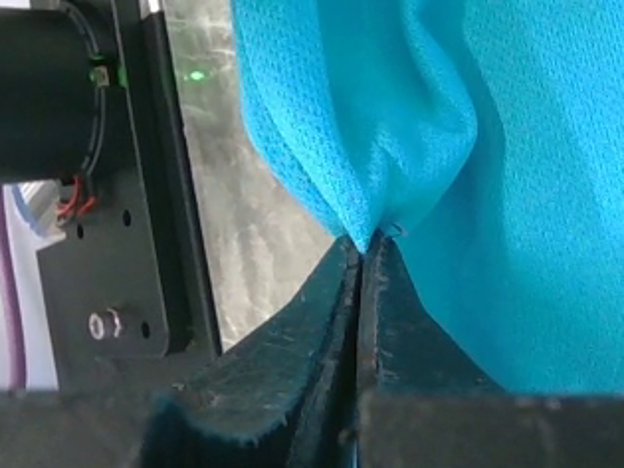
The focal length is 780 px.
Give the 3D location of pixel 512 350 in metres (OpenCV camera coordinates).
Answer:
(0.045, 0.026, 0.174)

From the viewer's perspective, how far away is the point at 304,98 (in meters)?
0.15

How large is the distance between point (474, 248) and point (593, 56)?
5.2 centimetres

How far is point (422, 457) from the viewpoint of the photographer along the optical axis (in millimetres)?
33

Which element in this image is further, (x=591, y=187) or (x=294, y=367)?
(x=591, y=187)

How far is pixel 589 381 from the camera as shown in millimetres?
162

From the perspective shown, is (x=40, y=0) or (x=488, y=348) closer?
(x=488, y=348)

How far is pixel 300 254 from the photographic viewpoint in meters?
0.23

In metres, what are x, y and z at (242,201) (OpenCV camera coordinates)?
(-0.022, -0.011, 0.252)

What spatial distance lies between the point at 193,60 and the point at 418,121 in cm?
12.3

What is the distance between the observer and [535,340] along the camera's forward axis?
16.9 centimetres

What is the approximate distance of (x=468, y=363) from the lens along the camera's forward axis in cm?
8.8

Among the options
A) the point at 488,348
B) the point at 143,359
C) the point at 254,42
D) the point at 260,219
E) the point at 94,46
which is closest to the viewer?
the point at 254,42

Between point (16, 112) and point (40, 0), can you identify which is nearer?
point (16, 112)

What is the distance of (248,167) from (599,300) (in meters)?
0.12

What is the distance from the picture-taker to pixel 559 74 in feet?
0.51

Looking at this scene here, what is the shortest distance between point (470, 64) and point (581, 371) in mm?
71

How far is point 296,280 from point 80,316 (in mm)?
132

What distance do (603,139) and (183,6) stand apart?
163 millimetres

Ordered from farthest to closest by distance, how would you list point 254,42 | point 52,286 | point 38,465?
point 52,286, point 254,42, point 38,465

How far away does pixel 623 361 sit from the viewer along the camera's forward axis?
0.16 m

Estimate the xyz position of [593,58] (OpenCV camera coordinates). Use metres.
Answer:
(0.056, -0.035, 0.149)

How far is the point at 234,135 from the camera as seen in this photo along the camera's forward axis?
25.0cm
